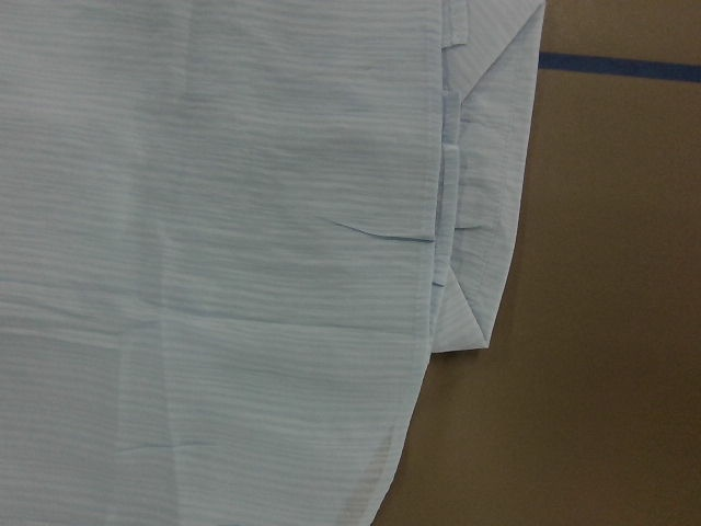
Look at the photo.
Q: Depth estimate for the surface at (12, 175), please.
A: 12.2 inches
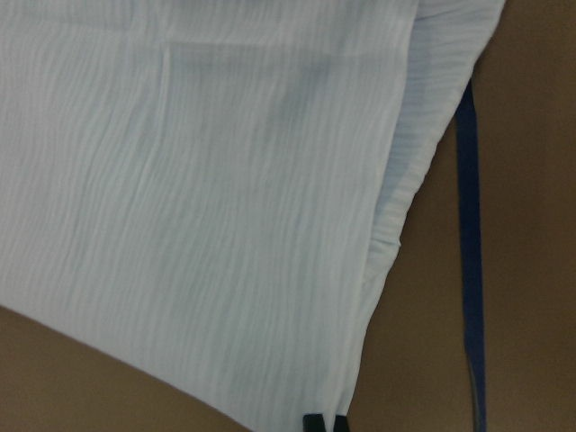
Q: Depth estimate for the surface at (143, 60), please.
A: 9.0 inches
